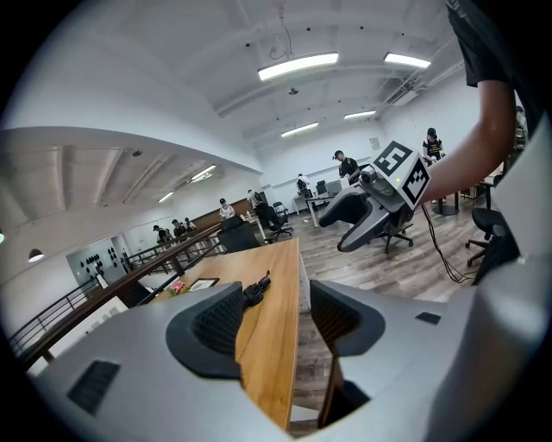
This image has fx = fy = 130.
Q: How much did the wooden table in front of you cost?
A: I can't tell the table's price from a photo.
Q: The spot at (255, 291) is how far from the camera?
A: 0.465 m.
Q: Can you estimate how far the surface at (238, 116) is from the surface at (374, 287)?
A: 4.469 m.
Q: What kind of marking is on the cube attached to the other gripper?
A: It has black and white square marker patterns on its faces.
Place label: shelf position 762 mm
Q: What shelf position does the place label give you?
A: 762 mm
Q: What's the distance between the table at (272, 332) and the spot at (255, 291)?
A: 0.175 m.
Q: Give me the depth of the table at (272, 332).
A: 0.313 m.
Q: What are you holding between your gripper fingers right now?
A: I don't appear to be holding anything between my fingers.
